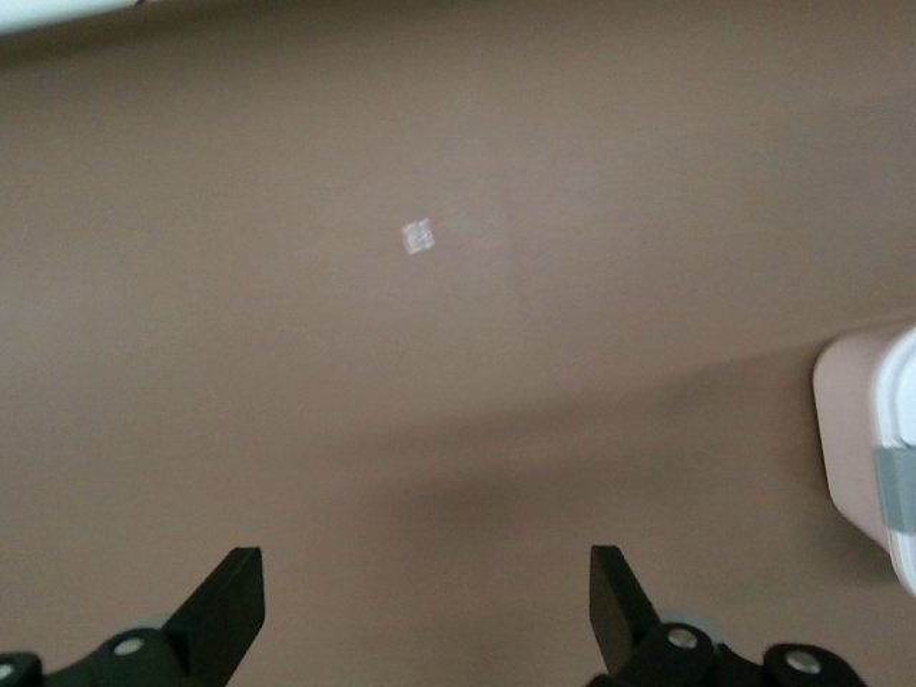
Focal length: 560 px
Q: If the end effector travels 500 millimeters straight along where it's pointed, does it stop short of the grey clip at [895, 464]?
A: nope
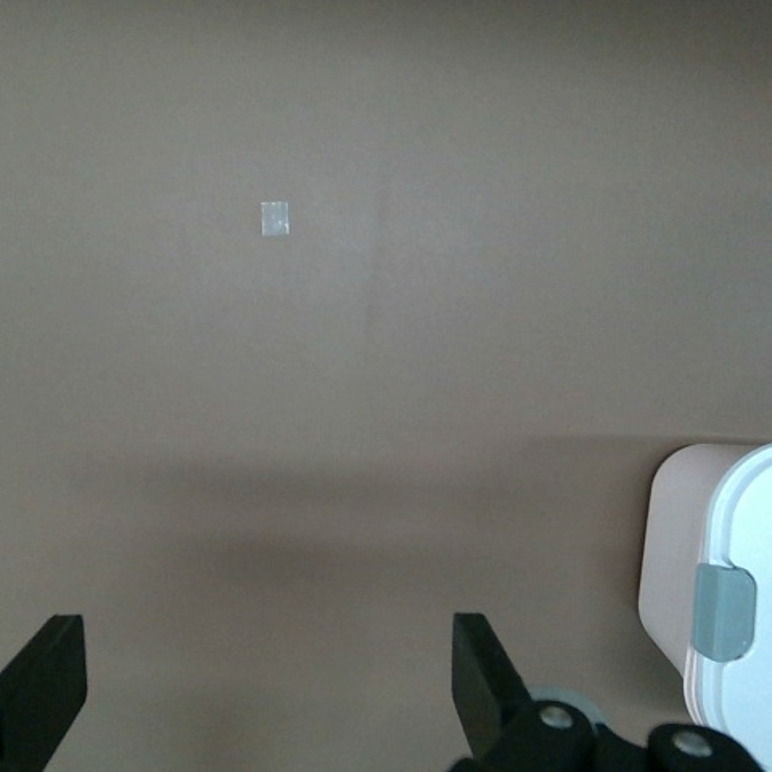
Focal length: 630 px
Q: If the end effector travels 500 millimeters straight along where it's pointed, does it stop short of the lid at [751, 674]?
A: nope
